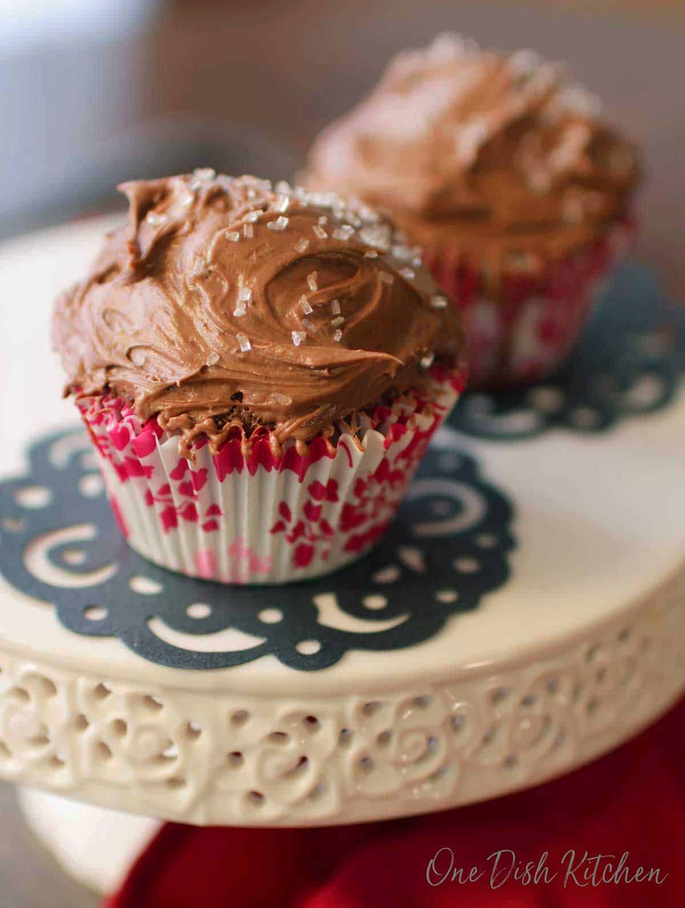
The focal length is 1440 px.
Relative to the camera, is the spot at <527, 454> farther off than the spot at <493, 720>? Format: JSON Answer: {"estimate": true}
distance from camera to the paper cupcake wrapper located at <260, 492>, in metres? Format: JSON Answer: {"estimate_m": 0.258}
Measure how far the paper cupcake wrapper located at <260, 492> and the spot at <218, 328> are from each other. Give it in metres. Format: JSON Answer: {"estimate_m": 0.032}
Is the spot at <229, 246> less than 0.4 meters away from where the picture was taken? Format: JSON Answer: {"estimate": true}
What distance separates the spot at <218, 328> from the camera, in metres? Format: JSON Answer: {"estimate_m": 0.245}
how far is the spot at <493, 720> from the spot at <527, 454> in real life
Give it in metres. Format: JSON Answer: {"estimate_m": 0.081}
